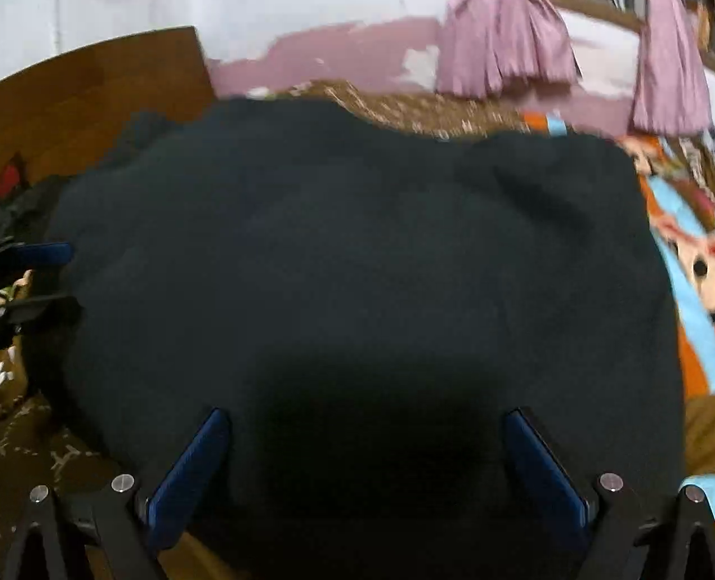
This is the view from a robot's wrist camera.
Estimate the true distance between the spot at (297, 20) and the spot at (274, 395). Roughly 56.4 inches.
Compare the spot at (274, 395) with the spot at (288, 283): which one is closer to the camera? The spot at (274, 395).
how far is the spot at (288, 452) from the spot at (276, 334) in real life Roughly 1.7 inches.
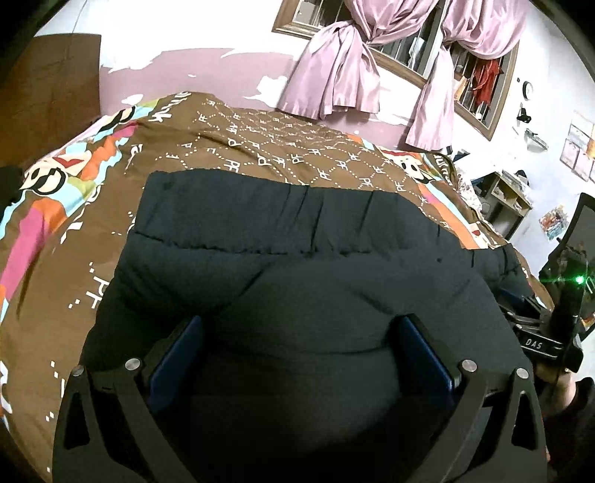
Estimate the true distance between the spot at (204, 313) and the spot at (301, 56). Roughly 45.6 inches.
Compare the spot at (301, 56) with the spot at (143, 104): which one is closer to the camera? The spot at (143, 104).
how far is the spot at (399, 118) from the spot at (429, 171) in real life Roughly 14.0 inches.
